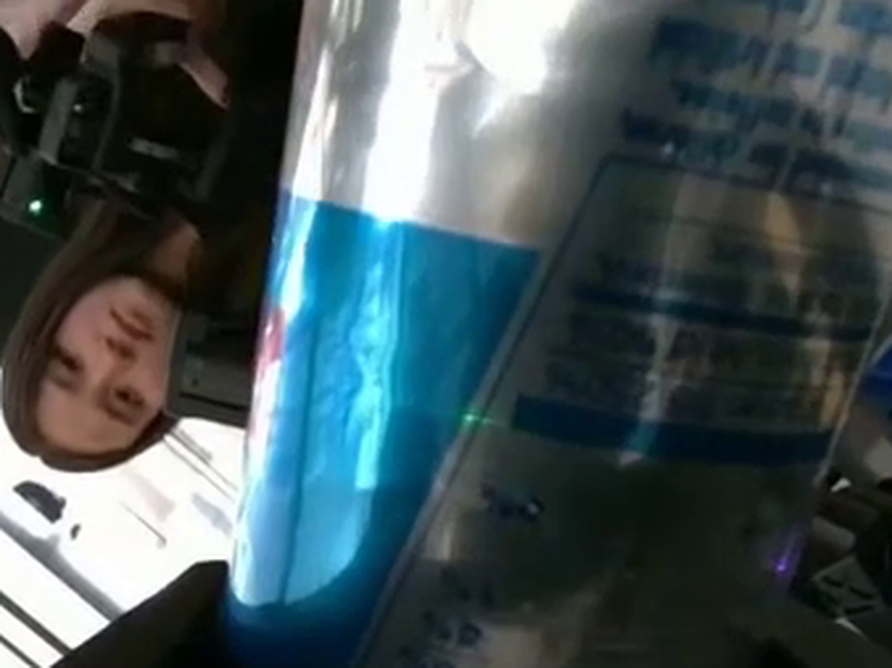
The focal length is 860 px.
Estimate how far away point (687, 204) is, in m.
0.062
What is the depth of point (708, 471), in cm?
6.9
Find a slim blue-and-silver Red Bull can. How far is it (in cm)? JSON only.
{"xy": [608, 172], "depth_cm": 6.2}
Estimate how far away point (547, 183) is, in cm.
6.3
